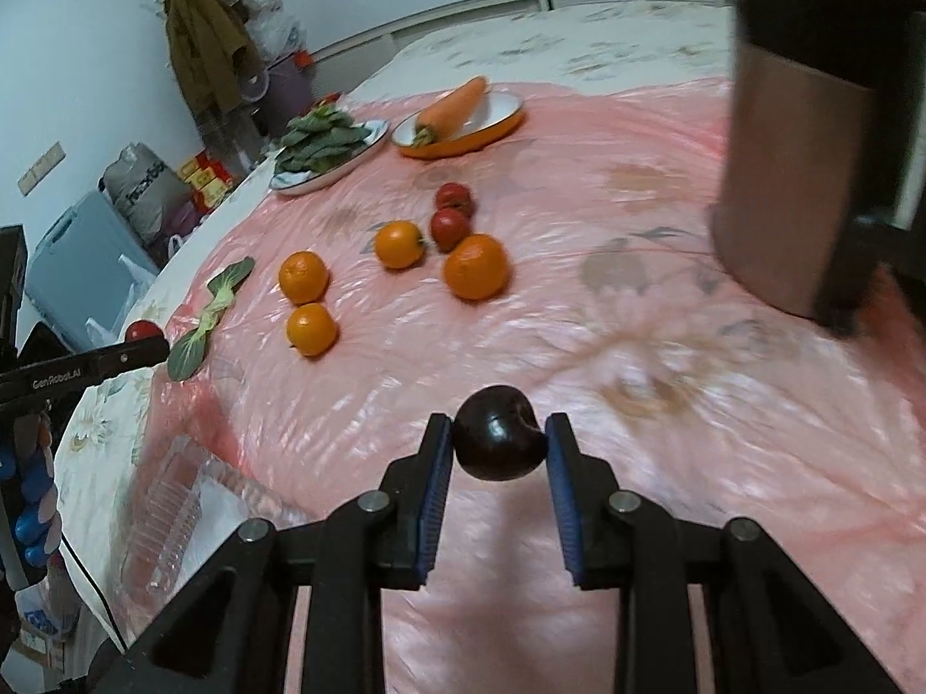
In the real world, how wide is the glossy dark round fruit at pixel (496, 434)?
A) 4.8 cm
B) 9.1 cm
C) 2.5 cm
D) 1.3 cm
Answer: C
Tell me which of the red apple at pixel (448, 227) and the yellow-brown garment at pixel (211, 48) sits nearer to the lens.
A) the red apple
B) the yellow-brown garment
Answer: A
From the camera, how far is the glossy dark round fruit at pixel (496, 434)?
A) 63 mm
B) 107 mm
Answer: B
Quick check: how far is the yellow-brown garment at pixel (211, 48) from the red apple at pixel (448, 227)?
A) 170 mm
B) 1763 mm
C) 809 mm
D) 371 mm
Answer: B
